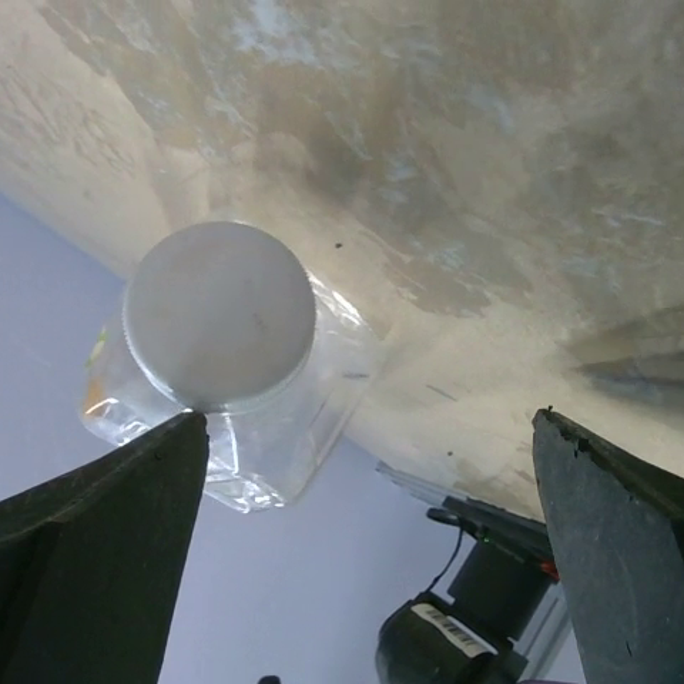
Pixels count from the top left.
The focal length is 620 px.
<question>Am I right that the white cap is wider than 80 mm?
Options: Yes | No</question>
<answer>No</answer>
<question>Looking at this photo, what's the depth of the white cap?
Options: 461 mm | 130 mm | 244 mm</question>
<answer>130 mm</answer>
